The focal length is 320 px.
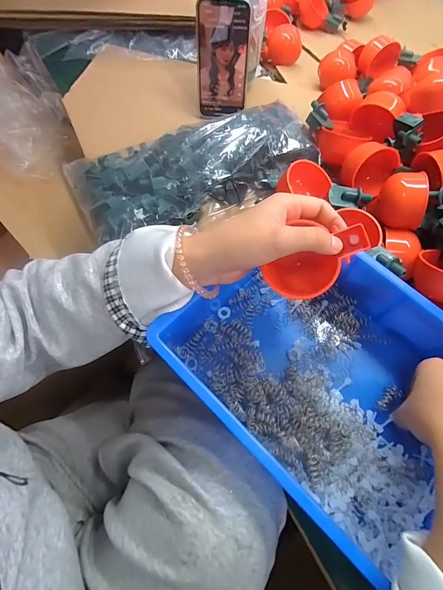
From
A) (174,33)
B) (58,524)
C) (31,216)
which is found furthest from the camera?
(174,33)

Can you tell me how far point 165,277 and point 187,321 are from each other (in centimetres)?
10.1

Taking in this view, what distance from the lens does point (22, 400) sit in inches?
24.38

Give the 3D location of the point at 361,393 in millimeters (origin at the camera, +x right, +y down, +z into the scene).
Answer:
(145, 101, 330)

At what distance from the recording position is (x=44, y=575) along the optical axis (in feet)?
0.855

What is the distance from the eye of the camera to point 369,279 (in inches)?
12.43

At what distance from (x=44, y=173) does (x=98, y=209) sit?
0.755ft

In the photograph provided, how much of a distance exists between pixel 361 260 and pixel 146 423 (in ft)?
0.943

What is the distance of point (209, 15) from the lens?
38.9cm

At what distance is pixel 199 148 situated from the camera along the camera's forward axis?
37.0 centimetres

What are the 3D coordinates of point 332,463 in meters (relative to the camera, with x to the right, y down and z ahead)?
(0.101, 0.150, 0.295)

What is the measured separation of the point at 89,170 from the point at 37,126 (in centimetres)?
25.5

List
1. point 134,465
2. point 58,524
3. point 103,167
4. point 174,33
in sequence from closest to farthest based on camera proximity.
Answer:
point 58,524, point 134,465, point 103,167, point 174,33

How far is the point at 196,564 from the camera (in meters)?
0.247

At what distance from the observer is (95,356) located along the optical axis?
1.071 ft

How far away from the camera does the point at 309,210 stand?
26.0 cm

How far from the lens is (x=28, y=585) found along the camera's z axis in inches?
9.90

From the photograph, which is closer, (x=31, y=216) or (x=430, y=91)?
(x=430, y=91)

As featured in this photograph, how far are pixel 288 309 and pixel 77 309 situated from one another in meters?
0.217

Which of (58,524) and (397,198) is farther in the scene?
(397,198)

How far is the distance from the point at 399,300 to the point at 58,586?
0.370 m

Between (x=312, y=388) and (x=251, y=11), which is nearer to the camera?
(x=312, y=388)

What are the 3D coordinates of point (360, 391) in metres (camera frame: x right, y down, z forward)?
(0.145, 0.099, 0.332)
